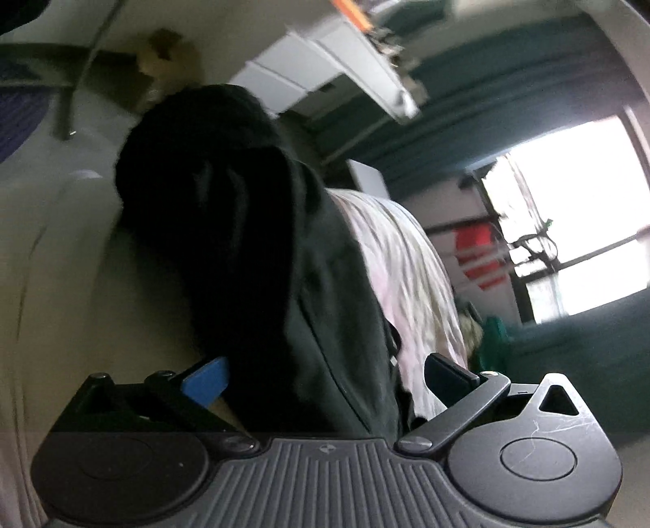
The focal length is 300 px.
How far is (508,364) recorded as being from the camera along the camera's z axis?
1680mm

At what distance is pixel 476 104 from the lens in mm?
1483

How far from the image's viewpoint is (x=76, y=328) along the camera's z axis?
146mm

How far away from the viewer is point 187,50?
0.871 metres

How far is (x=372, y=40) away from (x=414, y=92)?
0.572 m

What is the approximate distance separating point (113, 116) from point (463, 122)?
1841 millimetres

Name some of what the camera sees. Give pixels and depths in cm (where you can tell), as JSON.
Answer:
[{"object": "black garment", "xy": [259, 252]}, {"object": "pink bed cover", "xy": [407, 260], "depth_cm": 61.4}]

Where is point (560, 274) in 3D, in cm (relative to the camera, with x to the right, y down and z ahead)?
(158.0, -5.7, 162.3)

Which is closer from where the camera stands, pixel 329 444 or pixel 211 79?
pixel 329 444

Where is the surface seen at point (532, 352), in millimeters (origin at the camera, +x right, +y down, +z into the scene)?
(1311, 444, 1586)

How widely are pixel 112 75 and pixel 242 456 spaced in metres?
1.392

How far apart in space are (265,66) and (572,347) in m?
2.204

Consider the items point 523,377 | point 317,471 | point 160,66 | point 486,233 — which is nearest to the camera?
point 317,471

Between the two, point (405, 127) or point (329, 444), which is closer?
point (329, 444)

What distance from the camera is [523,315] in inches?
68.32

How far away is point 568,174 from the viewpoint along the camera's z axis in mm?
1465

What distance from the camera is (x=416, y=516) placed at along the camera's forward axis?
0.132ft

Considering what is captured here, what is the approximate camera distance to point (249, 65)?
2.626ft
